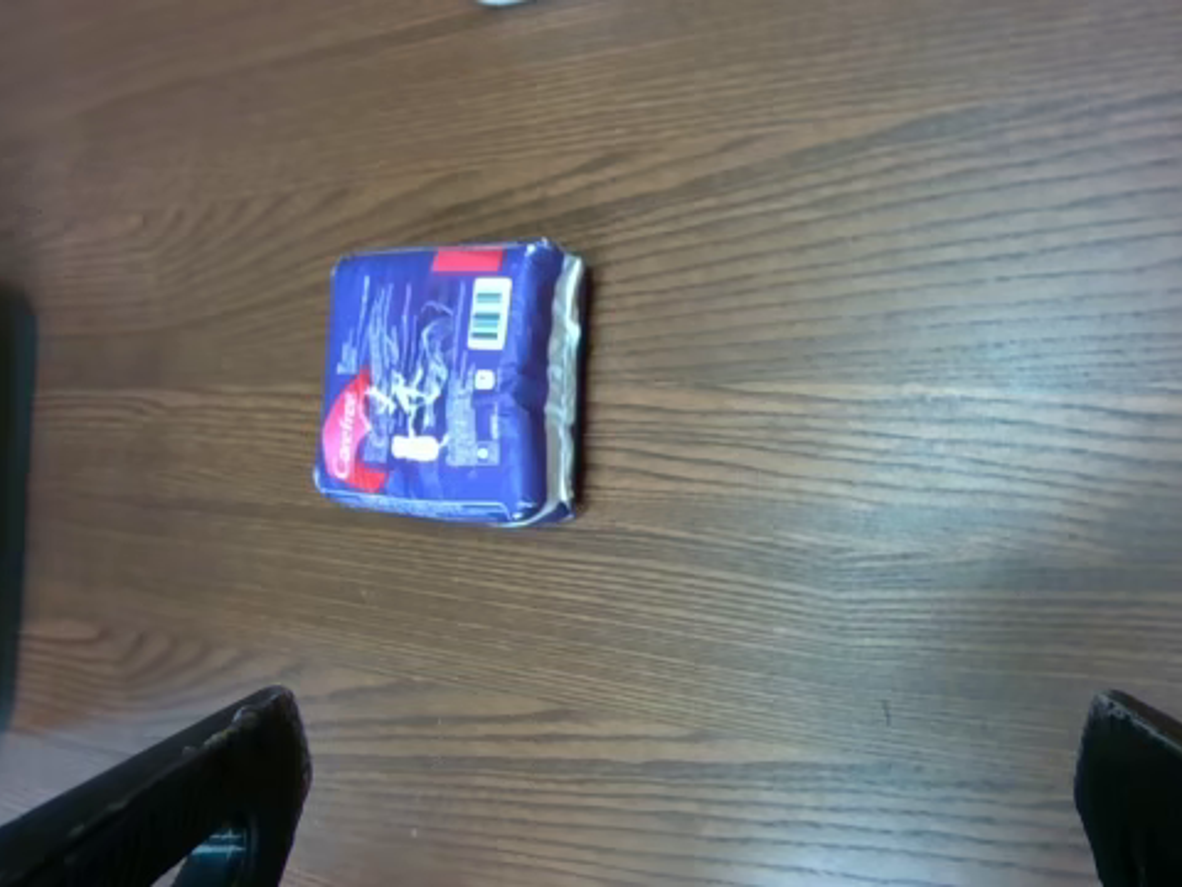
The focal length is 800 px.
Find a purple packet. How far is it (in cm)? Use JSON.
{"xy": [444, 442], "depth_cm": 36.8}
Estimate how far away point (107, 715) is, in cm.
53.4
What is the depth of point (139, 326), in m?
0.54
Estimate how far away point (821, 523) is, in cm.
36.1
